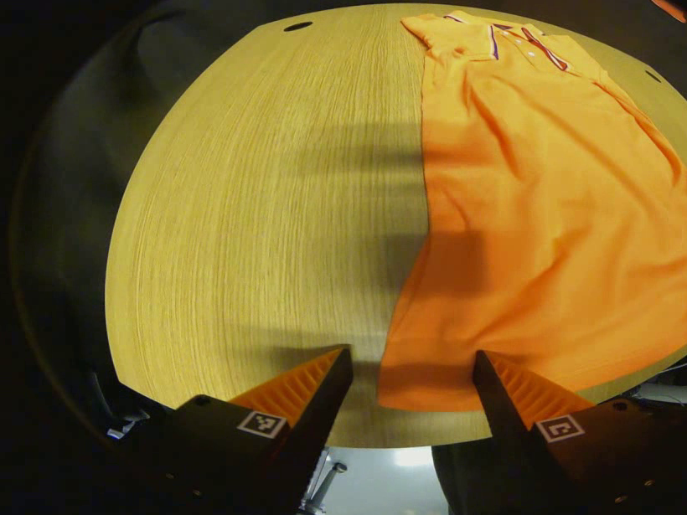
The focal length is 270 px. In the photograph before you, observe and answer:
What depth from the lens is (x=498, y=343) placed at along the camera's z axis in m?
0.135

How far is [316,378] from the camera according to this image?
4.76 inches

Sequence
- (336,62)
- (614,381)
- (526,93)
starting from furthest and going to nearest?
(336,62)
(526,93)
(614,381)

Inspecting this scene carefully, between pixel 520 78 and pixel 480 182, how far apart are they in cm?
17.3

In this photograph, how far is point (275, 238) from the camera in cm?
18.8

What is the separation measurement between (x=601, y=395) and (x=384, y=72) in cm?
39.5

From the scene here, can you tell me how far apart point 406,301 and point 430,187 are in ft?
0.291

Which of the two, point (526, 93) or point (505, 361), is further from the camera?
point (526, 93)

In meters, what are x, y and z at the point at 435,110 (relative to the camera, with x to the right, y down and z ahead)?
(0.069, -0.141, 0.184)

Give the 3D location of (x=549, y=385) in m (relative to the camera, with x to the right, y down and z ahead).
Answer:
(0.088, 0.070, 0.082)

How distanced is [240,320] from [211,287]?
1.57 inches

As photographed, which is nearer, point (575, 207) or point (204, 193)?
point (575, 207)

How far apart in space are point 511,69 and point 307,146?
0.778 ft

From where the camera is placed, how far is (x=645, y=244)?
0.110m

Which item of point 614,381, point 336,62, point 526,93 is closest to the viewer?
point 614,381

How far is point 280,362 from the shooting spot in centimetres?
16.9

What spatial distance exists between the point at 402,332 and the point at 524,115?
224 mm

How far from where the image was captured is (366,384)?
15.4cm

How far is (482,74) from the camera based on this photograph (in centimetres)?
18.1

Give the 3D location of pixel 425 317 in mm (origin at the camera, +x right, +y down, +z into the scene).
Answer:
(48, 42, 152)

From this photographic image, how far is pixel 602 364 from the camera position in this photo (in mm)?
109

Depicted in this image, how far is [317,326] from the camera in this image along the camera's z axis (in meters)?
0.167
